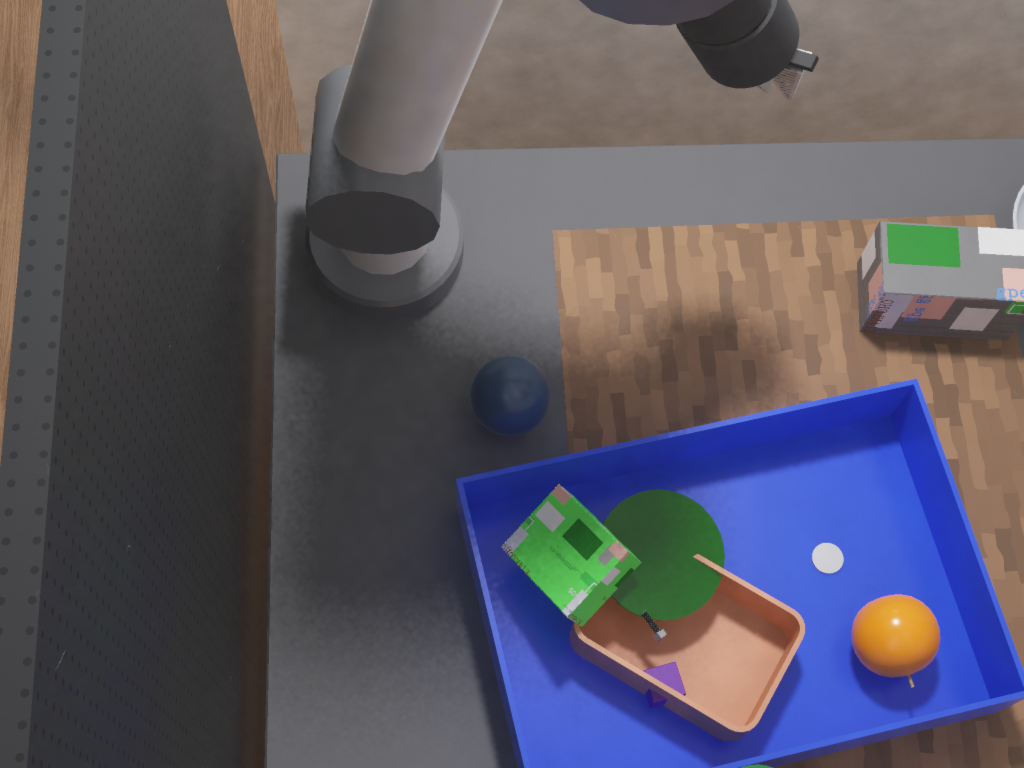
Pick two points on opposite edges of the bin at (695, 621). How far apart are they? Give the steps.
Real size ≈ 11.1 cm
Edge pixels: (655, 690), (726, 571)
Size in the image = √((726 − 655)² + (690 − 571)²) = 139 px
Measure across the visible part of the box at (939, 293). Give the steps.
Real size ≈ 9.8 cm
Edge pixels: (937, 335), (944, 225)
Size in the image = √((944 − 937)² + (335 − 225)²) = 110 px
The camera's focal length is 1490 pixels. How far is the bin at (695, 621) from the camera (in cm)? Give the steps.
Depth = focal length × real size / size in the image = 1490 × 11.1 / 139 = 119.0 cm
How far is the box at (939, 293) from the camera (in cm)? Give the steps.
Depth = focal length × real size / size in the image = 1490 × 9.8 / 110 = 132.7 cm
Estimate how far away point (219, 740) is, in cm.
101.7
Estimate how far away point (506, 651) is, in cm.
117.7
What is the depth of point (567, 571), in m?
1.120
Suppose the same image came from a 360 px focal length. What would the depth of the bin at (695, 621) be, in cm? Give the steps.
Depth = focal length × real size / size in the image = 360 × 11.1 / 139 = 28.7 cm
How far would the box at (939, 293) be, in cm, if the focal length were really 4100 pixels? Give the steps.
Depth = focal length × real size / size in the image = 4100 × 9.8 / 110 = 365.3 cm
